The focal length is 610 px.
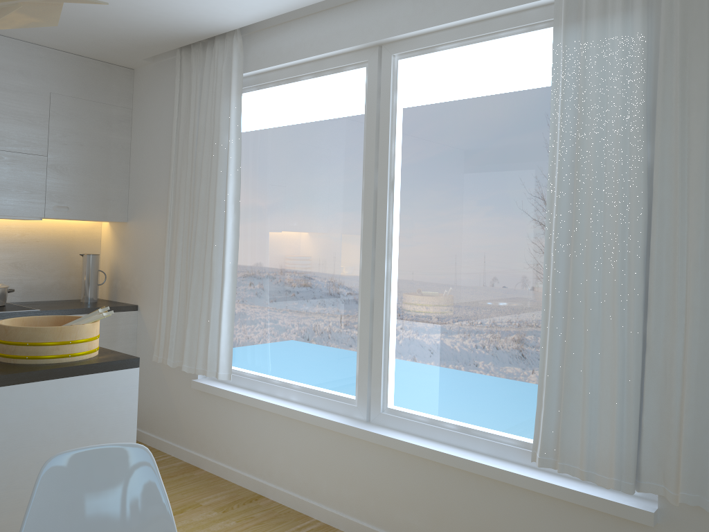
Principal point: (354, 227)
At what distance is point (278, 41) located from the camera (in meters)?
3.56

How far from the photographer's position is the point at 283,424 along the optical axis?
134 inches

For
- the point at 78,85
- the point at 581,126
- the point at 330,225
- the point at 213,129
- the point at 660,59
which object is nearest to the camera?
the point at 660,59

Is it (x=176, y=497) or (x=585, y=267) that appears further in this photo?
(x=176, y=497)

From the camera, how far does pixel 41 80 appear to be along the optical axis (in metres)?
4.11

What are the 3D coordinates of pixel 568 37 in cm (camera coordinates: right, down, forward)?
(83, -74, 238)

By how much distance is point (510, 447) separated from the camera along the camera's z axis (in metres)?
2.58

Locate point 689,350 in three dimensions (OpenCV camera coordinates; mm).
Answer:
(1099, 405, 2012)

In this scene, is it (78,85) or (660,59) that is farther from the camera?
(78,85)

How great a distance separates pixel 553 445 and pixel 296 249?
177 centimetres

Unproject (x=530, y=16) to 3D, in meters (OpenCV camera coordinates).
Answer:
(0.75, -0.89, 2.61)

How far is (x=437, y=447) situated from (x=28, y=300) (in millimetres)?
3238

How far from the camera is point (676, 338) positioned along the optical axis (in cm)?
206

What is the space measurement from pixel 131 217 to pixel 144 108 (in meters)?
0.81

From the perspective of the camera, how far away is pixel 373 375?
10.1 feet

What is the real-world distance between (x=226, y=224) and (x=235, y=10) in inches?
48.2

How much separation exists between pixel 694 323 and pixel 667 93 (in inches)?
31.1

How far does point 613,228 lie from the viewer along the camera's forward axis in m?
2.20

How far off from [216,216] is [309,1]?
54.0 inches

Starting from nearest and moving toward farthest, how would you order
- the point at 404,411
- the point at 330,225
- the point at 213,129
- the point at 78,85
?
the point at 404,411
the point at 330,225
the point at 213,129
the point at 78,85

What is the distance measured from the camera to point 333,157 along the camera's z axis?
11.0 ft

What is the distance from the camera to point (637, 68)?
2178mm
